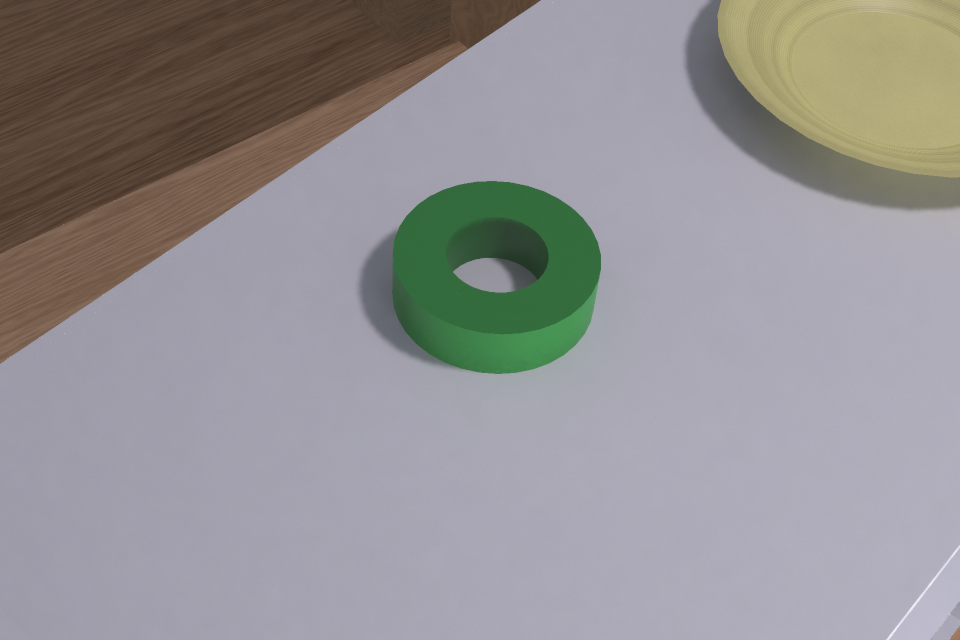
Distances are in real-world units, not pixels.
* **distance from point (681, 16) to point (82, 132):** 2005 millimeters.
* **point (302, 169)/point (298, 119) closer to camera:** Point (302, 169).
* **camera range to point (825, 435):** 422 millimeters.
* **Euclidean point (298, 119)–point (955, 571):** 680 millimeters.
* **point (825, 435) ↔ point (57, 127) distance:** 2175 millimeters.
